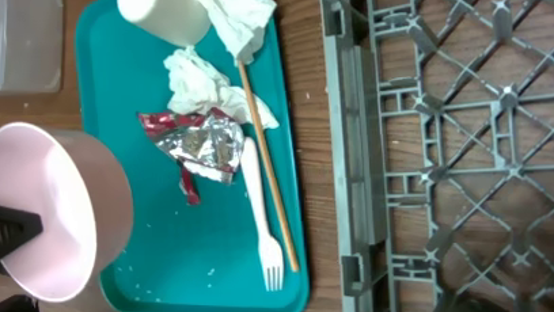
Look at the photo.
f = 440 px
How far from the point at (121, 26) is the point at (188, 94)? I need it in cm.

17.2 cm

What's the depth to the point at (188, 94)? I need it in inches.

18.7 in

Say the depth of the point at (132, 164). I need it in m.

0.551 m

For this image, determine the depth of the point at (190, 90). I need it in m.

0.475 m

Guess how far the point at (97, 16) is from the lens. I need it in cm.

58.1 cm

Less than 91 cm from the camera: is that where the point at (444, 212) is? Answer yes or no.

Yes

